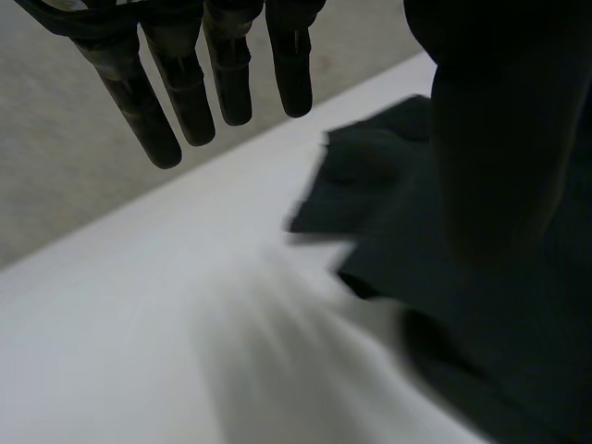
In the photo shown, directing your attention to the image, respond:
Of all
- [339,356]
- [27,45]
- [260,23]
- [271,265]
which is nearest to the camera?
[339,356]

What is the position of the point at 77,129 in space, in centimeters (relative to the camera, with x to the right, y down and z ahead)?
(-35.6, -15.6, 58.4)

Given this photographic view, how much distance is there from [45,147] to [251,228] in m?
0.391

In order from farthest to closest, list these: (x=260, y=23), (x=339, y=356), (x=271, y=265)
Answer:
1. (x=260, y=23)
2. (x=271, y=265)
3. (x=339, y=356)

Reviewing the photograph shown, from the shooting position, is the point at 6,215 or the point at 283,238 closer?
the point at 283,238

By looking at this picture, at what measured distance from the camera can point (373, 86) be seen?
2.392ft

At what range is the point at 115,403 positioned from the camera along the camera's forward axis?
301 mm

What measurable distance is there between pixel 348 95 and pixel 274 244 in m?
0.456

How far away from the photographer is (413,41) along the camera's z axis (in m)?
0.800

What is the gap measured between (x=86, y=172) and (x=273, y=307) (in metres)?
0.473

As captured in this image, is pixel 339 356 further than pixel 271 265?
No

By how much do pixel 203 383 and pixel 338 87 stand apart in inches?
25.54

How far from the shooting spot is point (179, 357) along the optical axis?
318 millimetres

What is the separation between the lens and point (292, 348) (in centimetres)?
28.6

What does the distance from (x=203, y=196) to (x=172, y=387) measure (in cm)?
33.0

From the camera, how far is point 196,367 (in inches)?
11.93

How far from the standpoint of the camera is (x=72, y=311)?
1.422ft

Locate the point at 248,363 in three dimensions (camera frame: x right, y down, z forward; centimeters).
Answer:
(-3.9, 11.1, 28.9)

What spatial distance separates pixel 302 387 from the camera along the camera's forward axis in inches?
10.14

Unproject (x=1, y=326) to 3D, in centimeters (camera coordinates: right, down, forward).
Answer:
(-37.7, 13.0, 45.9)

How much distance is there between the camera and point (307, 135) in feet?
2.052

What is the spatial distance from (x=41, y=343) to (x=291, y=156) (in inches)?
15.98

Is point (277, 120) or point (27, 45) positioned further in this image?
point (277, 120)
